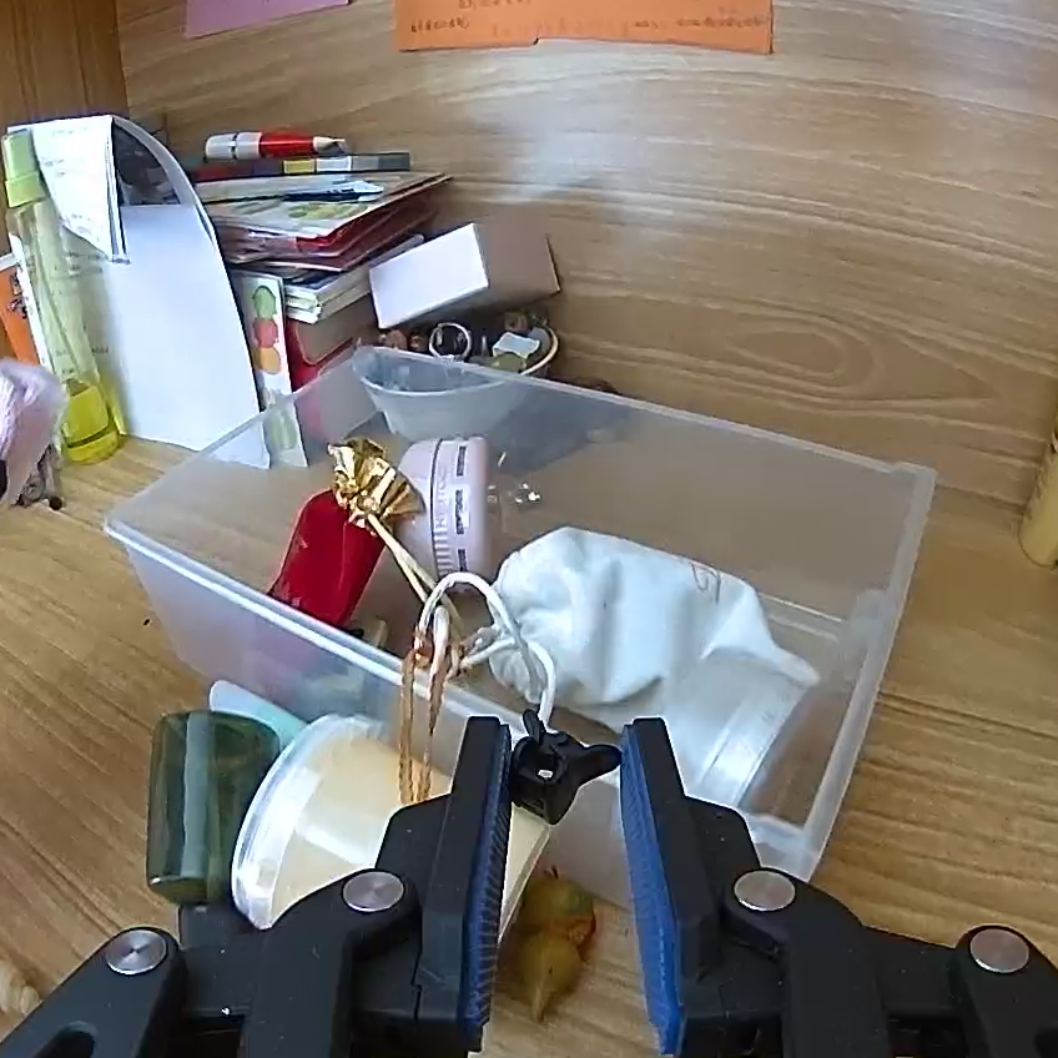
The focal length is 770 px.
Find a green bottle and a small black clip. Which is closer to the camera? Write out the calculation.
Green bottle: pixel (86, 432), depth ≈ 42.4 cm
Small black clip: pixel (552, 764), depth ≈ 12.2 cm
Comparison: 12.2 < 42.4
Closer to the camera: small black clip
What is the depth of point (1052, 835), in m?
0.212
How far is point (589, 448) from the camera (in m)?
0.319
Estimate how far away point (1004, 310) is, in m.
0.310
